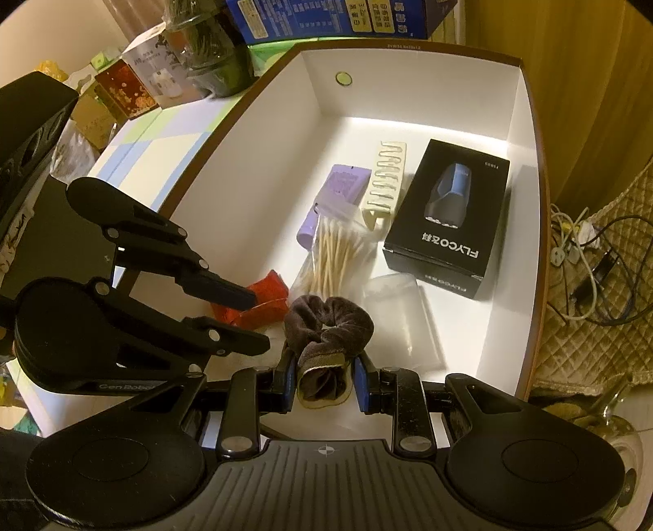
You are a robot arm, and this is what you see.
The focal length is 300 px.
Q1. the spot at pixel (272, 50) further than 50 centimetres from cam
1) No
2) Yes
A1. 1

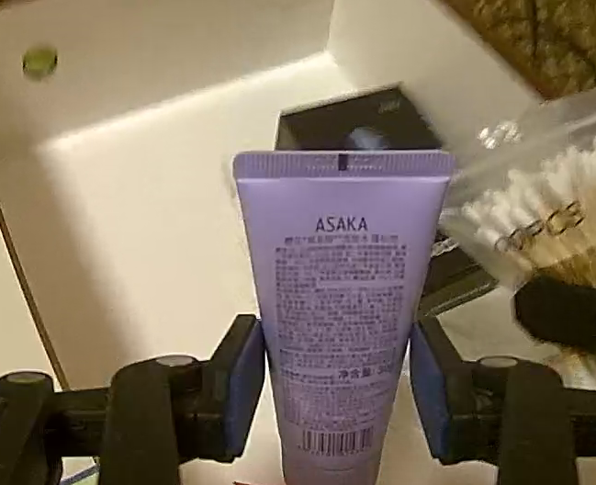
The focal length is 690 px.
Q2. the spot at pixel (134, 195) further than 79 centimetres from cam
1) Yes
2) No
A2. 2

